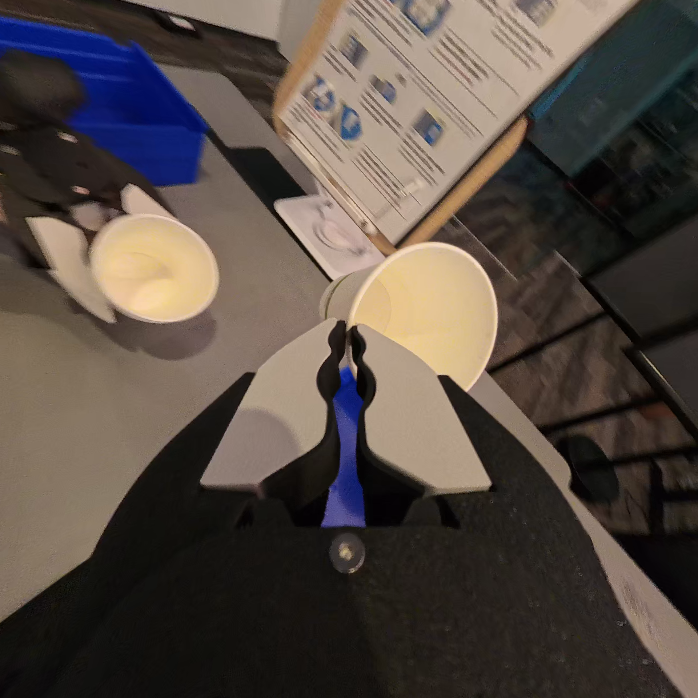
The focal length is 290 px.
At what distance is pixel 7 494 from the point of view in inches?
10.06

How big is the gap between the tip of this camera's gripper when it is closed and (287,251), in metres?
0.444

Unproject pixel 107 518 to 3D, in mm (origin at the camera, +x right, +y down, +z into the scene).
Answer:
(-226, 159, 274)

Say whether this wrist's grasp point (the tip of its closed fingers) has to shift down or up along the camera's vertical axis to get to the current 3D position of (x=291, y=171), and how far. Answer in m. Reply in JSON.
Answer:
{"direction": "up", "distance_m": 0.391}

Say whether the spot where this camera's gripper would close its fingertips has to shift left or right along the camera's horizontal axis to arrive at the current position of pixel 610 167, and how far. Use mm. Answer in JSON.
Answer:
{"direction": "right", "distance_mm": 4071}

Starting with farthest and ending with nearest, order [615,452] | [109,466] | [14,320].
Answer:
[615,452] → [14,320] → [109,466]

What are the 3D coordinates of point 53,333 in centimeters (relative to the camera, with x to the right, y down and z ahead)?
(-32.8, -1.7, 32.6)

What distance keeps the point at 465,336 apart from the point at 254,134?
74.5 centimetres

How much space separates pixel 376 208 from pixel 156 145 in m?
0.330

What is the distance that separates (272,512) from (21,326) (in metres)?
0.430

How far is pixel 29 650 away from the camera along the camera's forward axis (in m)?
0.211

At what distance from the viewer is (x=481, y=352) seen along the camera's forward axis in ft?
0.566

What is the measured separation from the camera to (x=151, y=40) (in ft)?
6.533

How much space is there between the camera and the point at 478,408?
8.3cm

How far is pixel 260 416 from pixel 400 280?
0.414 feet

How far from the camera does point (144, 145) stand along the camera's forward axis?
41.2cm

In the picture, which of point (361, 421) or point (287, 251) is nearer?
point (361, 421)

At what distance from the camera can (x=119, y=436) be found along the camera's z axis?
306 millimetres

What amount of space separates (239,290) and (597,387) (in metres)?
2.751

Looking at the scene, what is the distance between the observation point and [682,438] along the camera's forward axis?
7.923 feet

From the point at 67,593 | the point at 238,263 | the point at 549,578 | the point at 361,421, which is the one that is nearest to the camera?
the point at 549,578

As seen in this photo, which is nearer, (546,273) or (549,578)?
(549,578)

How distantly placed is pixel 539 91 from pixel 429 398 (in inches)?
16.81

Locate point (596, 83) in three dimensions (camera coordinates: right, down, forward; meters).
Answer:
(3.741, -4.021, 4.428)

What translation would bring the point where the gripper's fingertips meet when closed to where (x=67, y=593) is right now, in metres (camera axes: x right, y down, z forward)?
(-0.221, 0.203, 0.088)

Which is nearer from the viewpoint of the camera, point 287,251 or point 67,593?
point 67,593

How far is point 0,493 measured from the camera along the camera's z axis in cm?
25.4
